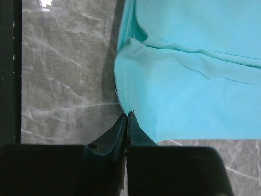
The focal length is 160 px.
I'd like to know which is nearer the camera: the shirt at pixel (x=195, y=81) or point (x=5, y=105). Point (x=5, y=105).
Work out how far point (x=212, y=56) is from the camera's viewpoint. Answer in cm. 18.7cm.
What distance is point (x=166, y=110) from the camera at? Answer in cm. It's roughly 19.8cm from the lens.
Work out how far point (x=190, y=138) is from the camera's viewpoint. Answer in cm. Looks like 22.5cm.
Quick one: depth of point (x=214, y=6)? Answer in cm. Point (x=214, y=6) sits about 16.8cm away.
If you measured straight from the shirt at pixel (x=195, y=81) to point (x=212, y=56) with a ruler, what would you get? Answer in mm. I get 34mm.
